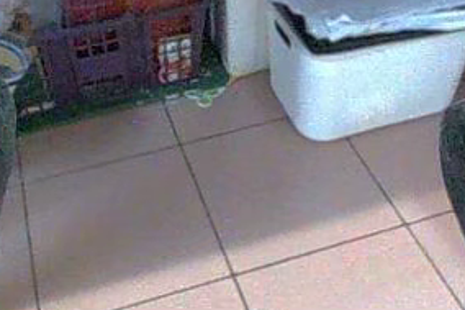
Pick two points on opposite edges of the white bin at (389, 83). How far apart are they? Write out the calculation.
Real size ≈ 29.8 cm
Edges: (270, 70), (454, 91)
Size in the image = √((454 − 270)² + (91 − 70)²) = 185 px
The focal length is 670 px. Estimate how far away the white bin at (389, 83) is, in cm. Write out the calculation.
Distance = focal length × real size / size in the image = 670 × 29.8 / 185 = 107.9 cm
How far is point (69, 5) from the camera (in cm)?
107.0
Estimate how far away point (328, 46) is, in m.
0.953
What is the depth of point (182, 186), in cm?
102.8
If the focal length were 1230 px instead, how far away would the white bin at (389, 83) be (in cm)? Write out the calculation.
Distance = focal length × real size / size in the image = 1230 × 29.8 / 185 = 198.1 cm
